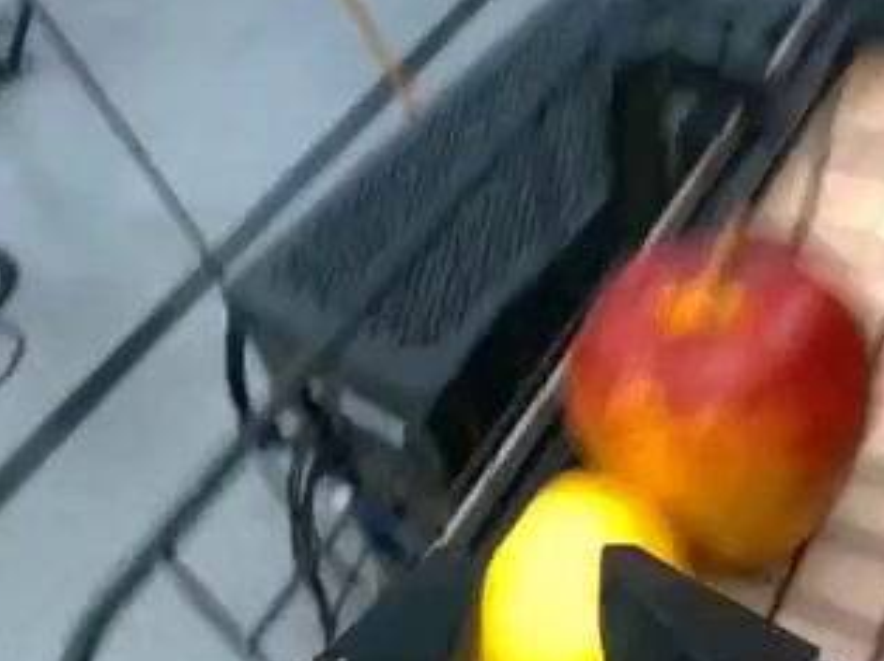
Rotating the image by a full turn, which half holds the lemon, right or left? Right.
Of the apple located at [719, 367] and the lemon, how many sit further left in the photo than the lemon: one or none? None.
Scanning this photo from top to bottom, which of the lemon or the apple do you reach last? The lemon.
